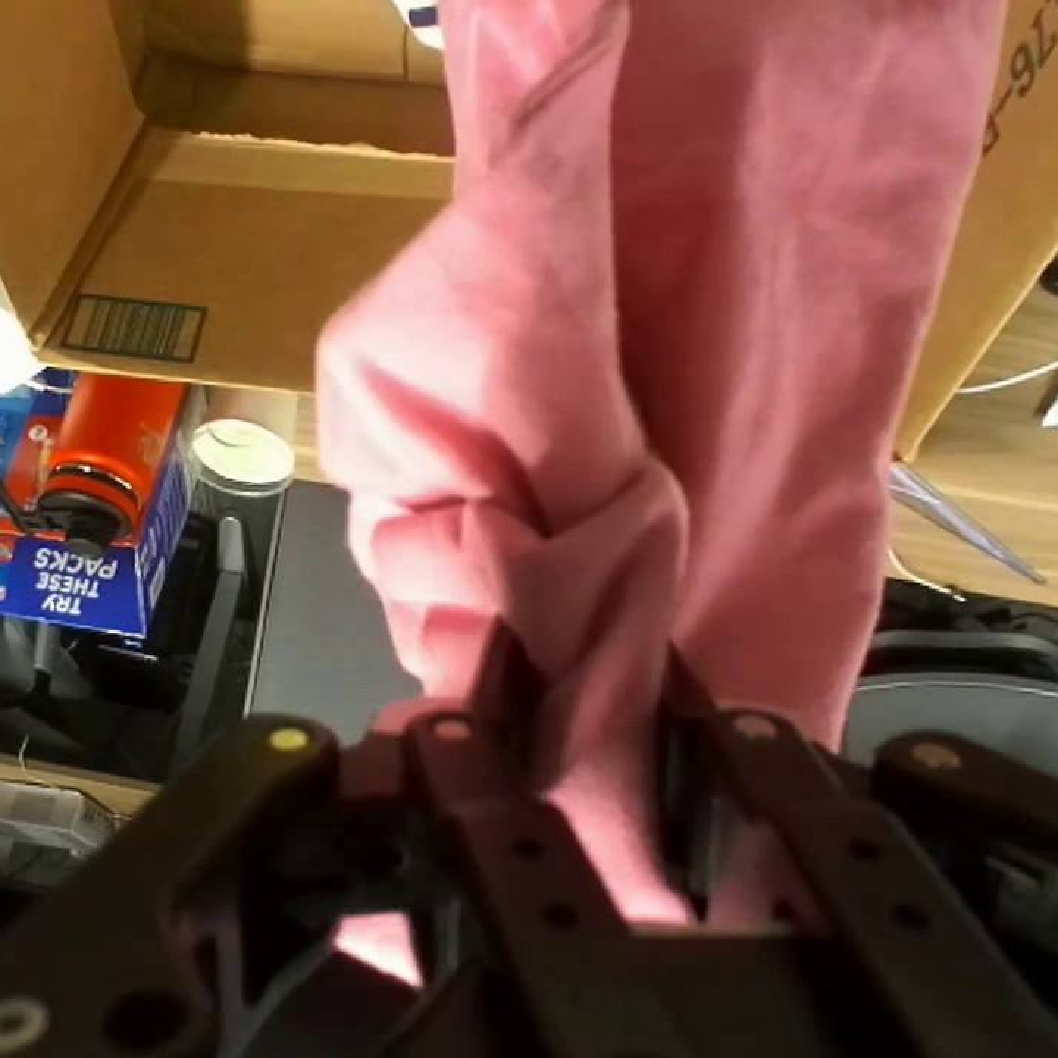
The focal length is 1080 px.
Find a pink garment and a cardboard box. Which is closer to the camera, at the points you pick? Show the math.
Pink garment: pixel (638, 291), depth ≈ 16.1 cm
Cardboard box: pixel (200, 141), depth ≈ 65.6 cm
Depths: 16.1 < 65.6
Answer: pink garment
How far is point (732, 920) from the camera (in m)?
0.12
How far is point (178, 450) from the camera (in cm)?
88.6
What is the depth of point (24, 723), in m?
2.31
